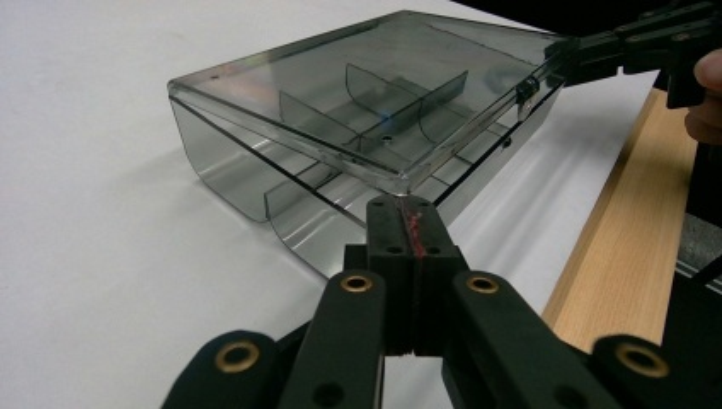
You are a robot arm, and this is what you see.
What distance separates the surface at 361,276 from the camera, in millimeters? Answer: approximately 71 mm
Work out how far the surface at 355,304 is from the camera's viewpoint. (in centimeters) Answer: approximately 6.5 cm
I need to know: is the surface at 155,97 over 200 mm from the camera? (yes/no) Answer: yes
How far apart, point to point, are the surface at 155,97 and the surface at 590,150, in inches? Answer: approximately 11.6 in
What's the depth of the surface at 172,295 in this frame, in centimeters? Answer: approximately 14.5 cm
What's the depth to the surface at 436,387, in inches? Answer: approximately 5.1 in
